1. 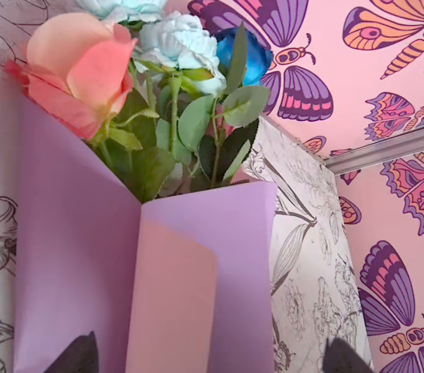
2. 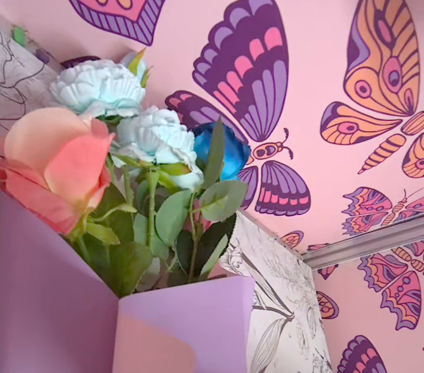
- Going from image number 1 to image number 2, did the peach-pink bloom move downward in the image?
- Yes.
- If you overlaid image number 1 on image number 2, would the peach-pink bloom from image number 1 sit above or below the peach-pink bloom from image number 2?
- Above.
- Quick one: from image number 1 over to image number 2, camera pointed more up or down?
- Up.
